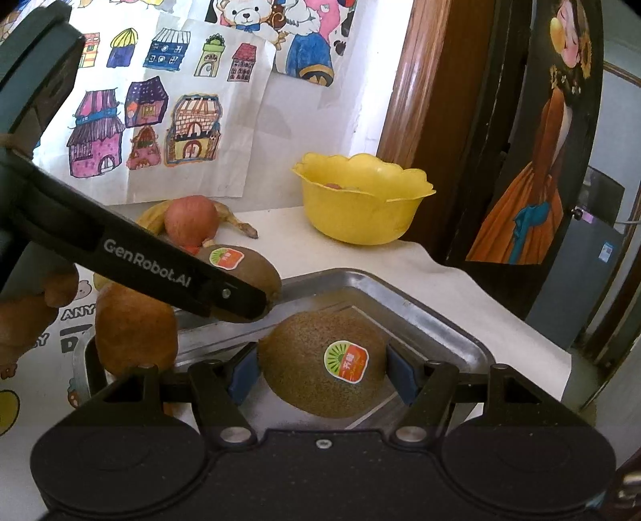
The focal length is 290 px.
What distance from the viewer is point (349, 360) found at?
0.113 metres

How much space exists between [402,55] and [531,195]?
1.999 ft

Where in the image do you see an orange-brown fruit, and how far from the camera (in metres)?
[134,334], 0.135 metres

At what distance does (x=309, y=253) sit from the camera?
37.3 cm

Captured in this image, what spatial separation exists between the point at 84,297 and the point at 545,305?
1.864 m

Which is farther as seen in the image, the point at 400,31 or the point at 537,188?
the point at 537,188

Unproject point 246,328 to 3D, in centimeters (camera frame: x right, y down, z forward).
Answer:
(-6.0, 4.1, 22.8)

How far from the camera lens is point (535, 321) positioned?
1406mm

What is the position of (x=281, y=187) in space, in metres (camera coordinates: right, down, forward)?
(-0.070, -0.148, 0.484)

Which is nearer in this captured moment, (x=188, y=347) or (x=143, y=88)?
(x=188, y=347)

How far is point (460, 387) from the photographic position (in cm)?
7.9

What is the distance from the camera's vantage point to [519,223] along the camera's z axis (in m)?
0.775

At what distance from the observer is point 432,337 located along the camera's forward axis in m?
0.262

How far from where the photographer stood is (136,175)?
311mm

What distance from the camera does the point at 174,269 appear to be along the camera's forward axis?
4.40 inches

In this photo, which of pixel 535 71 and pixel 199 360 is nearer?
pixel 199 360

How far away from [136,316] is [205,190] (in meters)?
0.302

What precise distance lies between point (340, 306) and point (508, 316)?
0.789 ft
